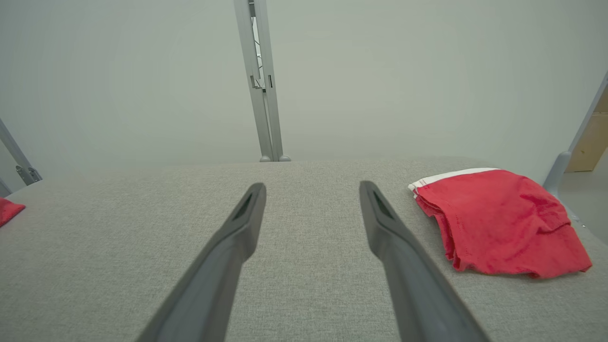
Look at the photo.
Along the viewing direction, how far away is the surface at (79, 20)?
From the lens, the surface at (79, 20) is about 63.3 cm away.
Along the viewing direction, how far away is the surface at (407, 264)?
From the lens, the surface at (407, 264) is about 7.0 cm away.
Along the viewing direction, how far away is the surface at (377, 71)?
From the lens, the surface at (377, 71) is about 65.4 cm away.
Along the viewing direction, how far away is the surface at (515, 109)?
From the lens, the surface at (515, 109) is about 68.0 cm away.
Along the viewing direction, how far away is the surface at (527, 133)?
From the lens, the surface at (527, 133) is about 71.2 cm away.
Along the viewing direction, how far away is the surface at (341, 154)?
From the lens, the surface at (341, 154) is about 79.2 cm away.
